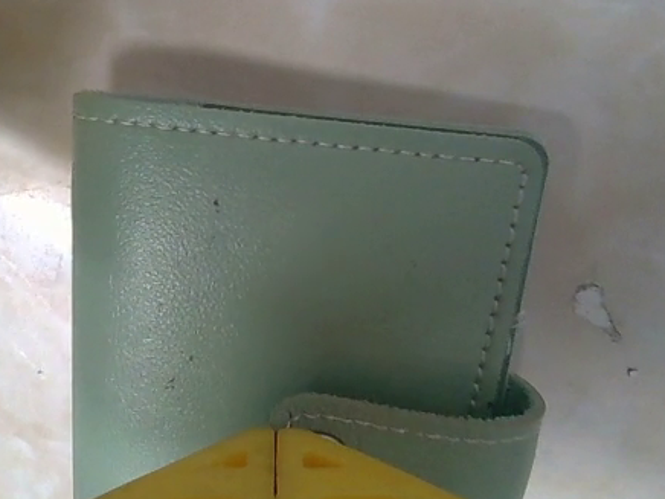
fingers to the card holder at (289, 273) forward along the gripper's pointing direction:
16 millimetres
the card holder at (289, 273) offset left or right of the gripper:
right: 2 millimetres
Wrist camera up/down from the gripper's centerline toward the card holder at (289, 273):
up
